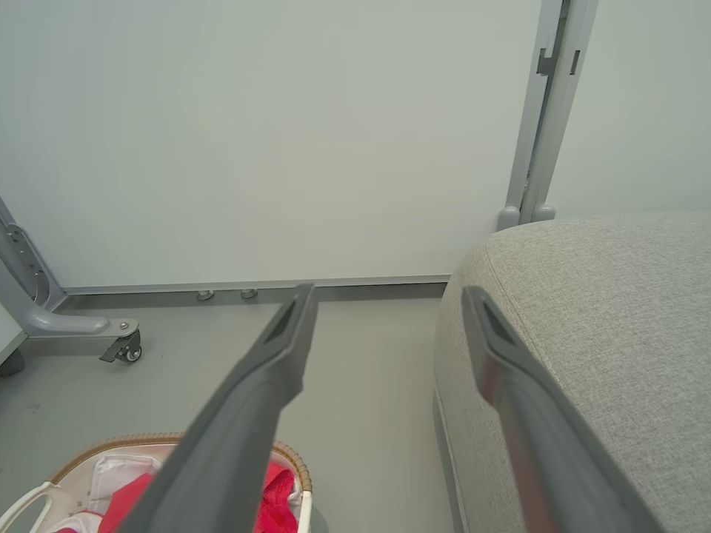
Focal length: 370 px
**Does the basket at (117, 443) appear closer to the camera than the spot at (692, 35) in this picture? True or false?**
True

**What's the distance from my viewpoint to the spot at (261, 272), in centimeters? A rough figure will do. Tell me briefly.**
It's 78 cm away.

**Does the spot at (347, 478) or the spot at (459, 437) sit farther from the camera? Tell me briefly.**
That would be the spot at (347, 478).

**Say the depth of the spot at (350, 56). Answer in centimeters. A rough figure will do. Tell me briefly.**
Approximately 55 cm.

